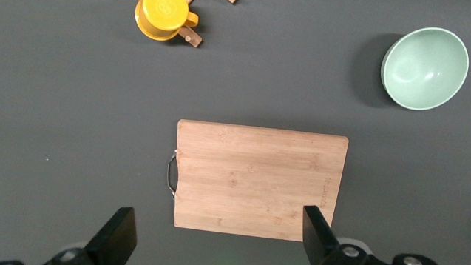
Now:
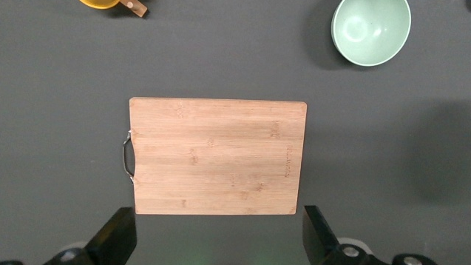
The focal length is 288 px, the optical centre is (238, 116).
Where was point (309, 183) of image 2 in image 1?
[343, 216]
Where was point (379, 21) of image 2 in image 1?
[432, 65]
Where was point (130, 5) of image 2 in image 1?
[188, 39]
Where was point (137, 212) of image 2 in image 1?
[175, 225]
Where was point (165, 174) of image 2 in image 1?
[204, 193]
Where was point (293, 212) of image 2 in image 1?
hidden
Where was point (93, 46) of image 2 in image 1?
[149, 70]
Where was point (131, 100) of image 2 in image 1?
[179, 122]
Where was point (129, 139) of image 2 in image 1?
[174, 158]
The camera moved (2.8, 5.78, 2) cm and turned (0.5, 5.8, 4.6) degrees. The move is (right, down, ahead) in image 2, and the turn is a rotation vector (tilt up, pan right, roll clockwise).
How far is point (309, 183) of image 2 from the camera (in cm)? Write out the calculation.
Match in image 1: (343, 216)
Lens distortion: small
Without the rotation = (343, 216) rotated by (-0.5, -5.8, -4.6) degrees = (319, 208)
Parallax in y = 208 - 183 = 25 px
Pixels from centre = 208 - 116 = 92 px
Depth = (focal length × move down - pixels from centre × move ahead) / parallax = (288 × 5.78 - 92 × 2) / 25 = (1664.64 - 184) / 25 = 1480.64 / 25 = 59.2 cm
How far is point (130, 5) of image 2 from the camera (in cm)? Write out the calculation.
Match in image 1: (188, 39)
Lens distortion: small
Without the rotation = (188, 39) rotated by (-0.5, -5.8, -4.6) degrees = (151, 45)
Parallax in y = 45 - 5 = 40 px
Pixels from centre = 45 - 116 = -71 px
Depth = (focal length × move down - pixels from centre × move ahead) / parallax = (288 × 5.78 - (-71) × 2) / 40 = (1664.64 - (-142)) / 40 = 1806.64 / 40 = 45.2 cm
